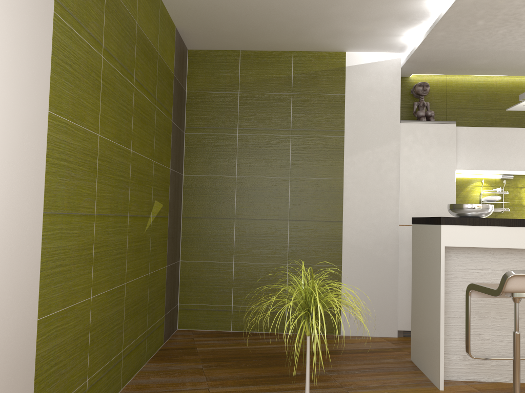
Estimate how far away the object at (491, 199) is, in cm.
471.6
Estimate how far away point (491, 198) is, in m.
4.691
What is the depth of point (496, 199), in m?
4.694
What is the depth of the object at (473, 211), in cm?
334.6
